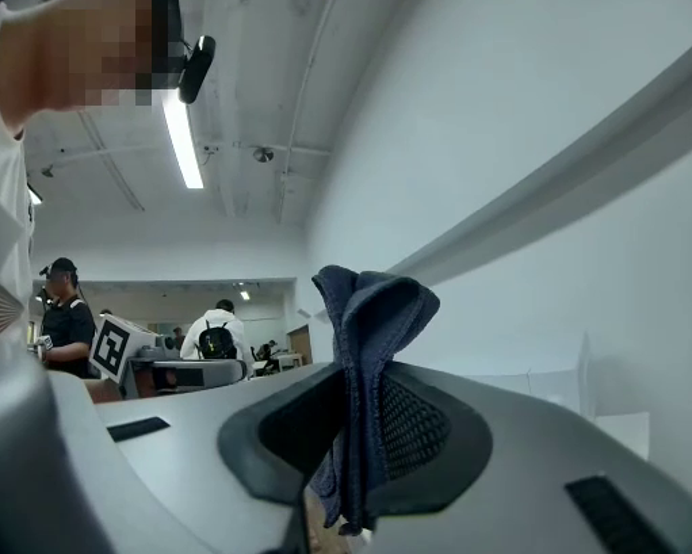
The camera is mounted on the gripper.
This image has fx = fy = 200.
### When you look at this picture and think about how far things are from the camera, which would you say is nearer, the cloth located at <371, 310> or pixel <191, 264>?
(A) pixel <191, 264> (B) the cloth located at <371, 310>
B

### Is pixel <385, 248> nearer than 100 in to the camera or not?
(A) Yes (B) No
A

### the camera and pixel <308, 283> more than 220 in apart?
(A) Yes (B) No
B

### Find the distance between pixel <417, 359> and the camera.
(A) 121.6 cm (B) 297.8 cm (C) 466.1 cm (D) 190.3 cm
A

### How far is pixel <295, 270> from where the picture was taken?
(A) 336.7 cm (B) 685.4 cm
A

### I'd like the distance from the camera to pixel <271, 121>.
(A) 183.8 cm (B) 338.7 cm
A

